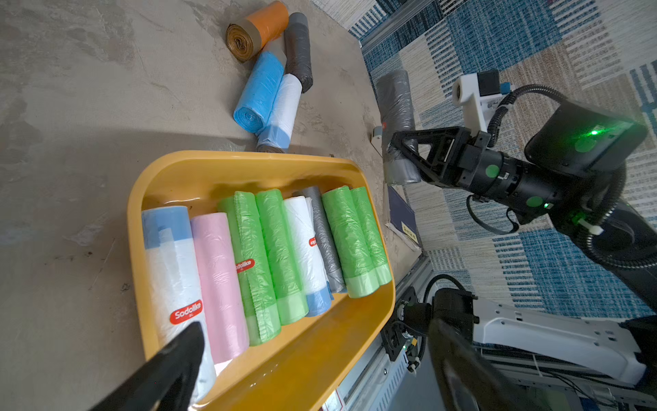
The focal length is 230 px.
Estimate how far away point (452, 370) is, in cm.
8.0
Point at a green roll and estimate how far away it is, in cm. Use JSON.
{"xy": [284, 266], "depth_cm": 27.2}
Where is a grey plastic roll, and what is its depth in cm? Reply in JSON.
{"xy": [393, 84], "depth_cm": 32.9}
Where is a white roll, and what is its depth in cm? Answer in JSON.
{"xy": [274, 136], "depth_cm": 31.9}
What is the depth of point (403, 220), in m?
0.65
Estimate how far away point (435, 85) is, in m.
0.70
